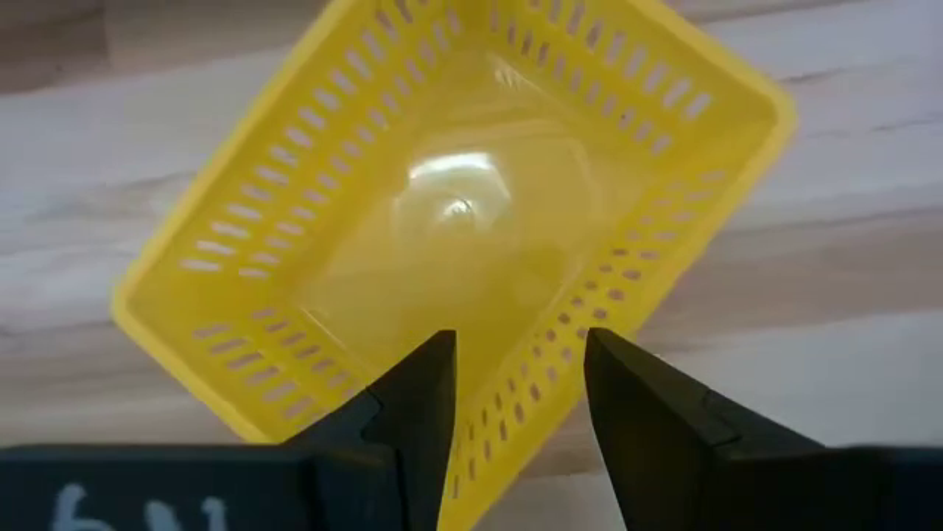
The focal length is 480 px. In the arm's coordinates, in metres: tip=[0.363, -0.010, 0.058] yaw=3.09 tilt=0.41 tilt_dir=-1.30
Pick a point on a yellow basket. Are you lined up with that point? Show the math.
Yellow basket: pixel (458, 238)
Where the gripper would land: (531, 321)
Error right in the image: about -0.028 m
Error up in the image: about 0.032 m
Image right, in the arm's axes = (cos(yaw), sin(yaw)) = (cos(3.09), sin(3.09)) = (-0.999, 0.052)
Image up, in the arm's axes = (-sin(yaw), cos(yaw)) = (-0.052, -0.999)
Move = error right * image right + error up * image up = -0.028 * (-0.999, 0.052) + 0.032 * (-0.052, -0.999) = (0.026, -0.033) m
New position = tip + move = (0.363, -0.010) + (0.026, -0.033) = (0.389, -0.043) m
Length of the move = sqrt(0.026^2 + (-0.033)^2) = 0.042 m
Lined up (within 0.02 m)? 0.042 >= 0.02, so no
